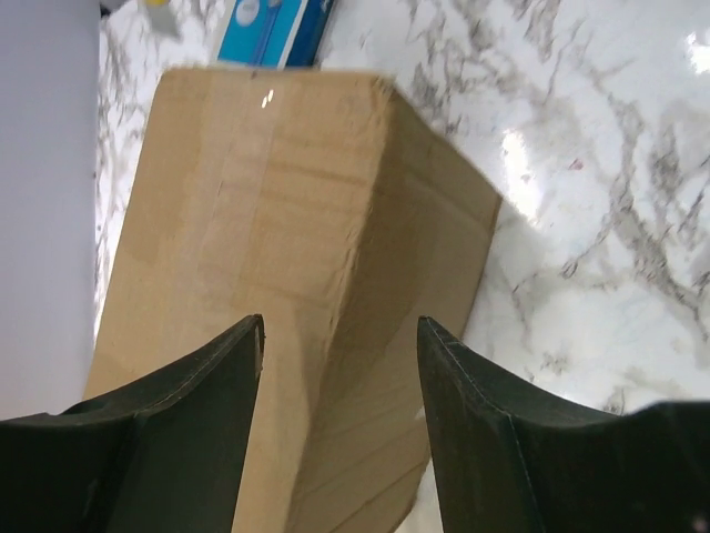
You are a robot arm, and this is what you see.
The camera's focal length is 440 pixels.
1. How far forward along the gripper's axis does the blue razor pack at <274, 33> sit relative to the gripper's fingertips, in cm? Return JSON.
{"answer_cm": 35.4}
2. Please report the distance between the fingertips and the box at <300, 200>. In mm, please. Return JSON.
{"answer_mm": 53}
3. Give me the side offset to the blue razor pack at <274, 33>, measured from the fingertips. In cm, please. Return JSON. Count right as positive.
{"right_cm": -7.3}
